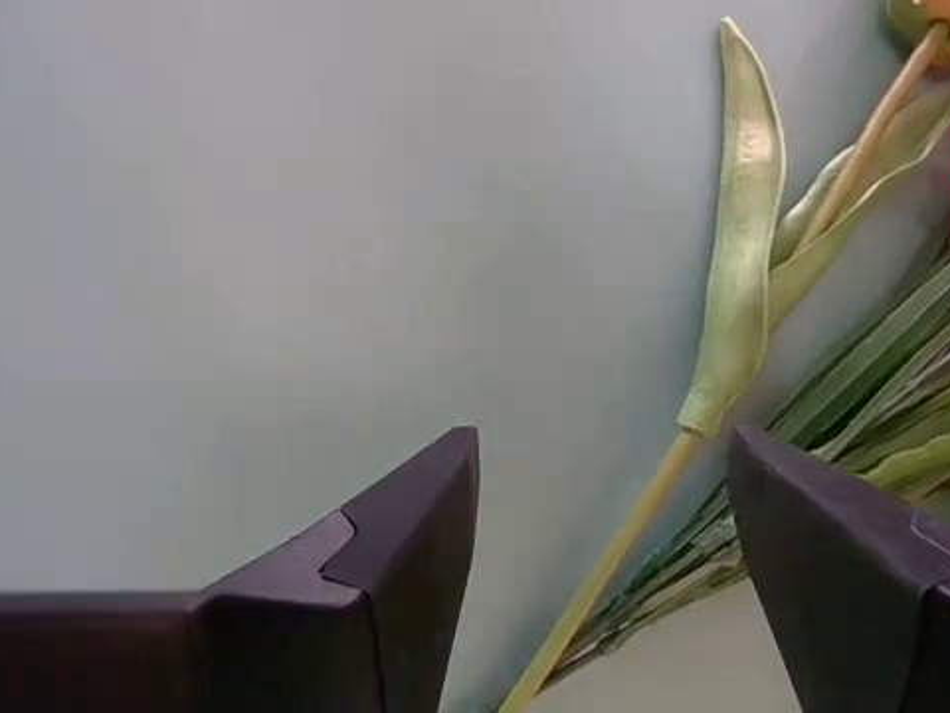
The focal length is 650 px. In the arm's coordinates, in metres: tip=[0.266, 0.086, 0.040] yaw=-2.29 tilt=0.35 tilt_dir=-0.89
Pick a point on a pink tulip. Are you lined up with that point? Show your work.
Pink tulip: at (760, 218)
Going straight down, the gripper lands at: (589, 421)
Gap right in the picture ≈ 0.039 m
Gap up in the picture ≈ 0.049 m
Picture right, in the arm's axes = (cos(yaw), sin(yaw)) = (cos(-2.29), sin(-2.29)) = (-0.659, -0.752)
Picture up, in the arm's axes = (-sin(yaw), cos(yaw)) = (0.752, -0.659)
Move = gap right * picture right + gap up * picture up = 0.039 * (-0.659, -0.752) + 0.049 * (0.752, -0.659) = (0.011, -0.062) m
Goal = tip + move = (0.266, 0.086) + (0.011, -0.062) = (0.277, 0.024) m
Distance to move = sqrt(0.011^2 + (-0.062)^2) = 0.063 m
Lined up (within 0.02 m)? 0.063 >= 0.02, so no
